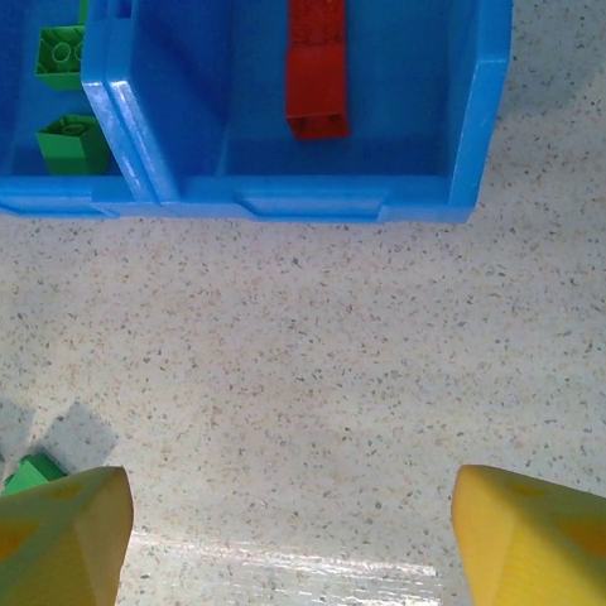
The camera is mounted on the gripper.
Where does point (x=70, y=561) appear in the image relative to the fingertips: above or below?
Below.

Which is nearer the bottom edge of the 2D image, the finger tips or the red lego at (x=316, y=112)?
The finger tips.

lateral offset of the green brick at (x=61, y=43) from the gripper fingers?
14.1cm to the left.

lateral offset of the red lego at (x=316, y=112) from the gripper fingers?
1.5cm to the right.

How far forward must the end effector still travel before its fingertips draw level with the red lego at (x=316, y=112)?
20.8cm.

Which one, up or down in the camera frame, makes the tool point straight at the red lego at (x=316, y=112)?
Up.

